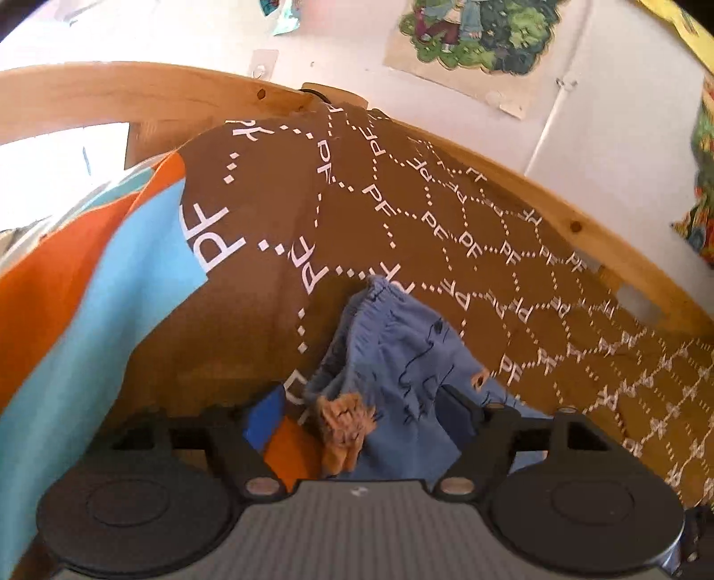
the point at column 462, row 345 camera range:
23.4 centimetres.
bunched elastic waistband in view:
True.
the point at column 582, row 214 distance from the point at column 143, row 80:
57.2 centimetres.
